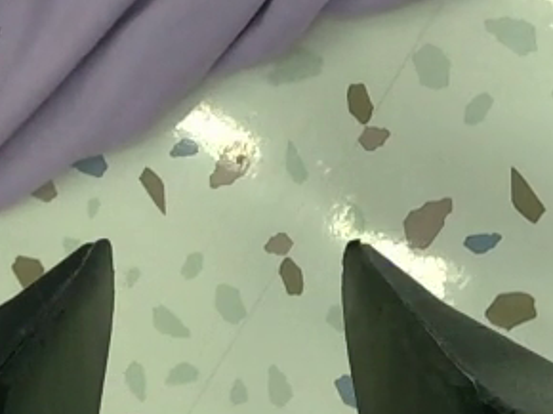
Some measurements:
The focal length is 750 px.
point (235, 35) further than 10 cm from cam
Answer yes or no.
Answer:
Yes.
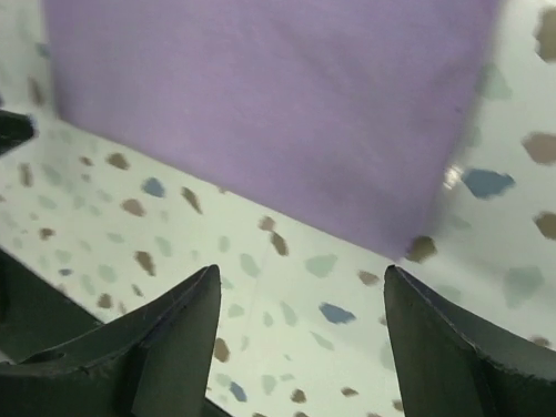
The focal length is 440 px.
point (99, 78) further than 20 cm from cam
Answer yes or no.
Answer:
Yes.
